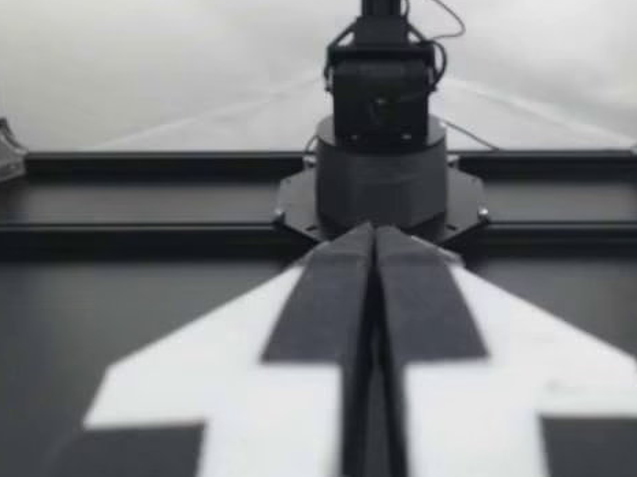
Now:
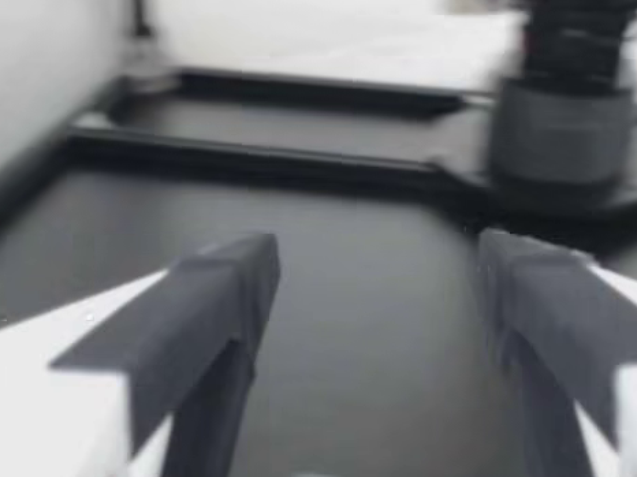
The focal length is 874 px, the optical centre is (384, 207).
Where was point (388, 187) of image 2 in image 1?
[236, 248]
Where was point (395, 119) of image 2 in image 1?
[236, 184]
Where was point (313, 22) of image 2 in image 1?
[151, 100]
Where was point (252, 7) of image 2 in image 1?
[91, 92]
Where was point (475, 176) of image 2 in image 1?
[311, 230]
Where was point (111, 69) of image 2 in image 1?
out of view
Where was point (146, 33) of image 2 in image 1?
out of view
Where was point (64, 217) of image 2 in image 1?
out of view
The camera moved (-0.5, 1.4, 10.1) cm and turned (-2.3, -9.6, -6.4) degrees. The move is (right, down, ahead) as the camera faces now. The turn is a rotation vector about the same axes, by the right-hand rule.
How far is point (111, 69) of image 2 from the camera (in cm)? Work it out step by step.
In image 1: out of view, so can't triangulate
Depth by eye ≈ 85.0 cm
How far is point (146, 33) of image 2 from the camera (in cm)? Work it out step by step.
In image 1: out of view, so can't triangulate
Depth by eye ≈ 86.6 cm
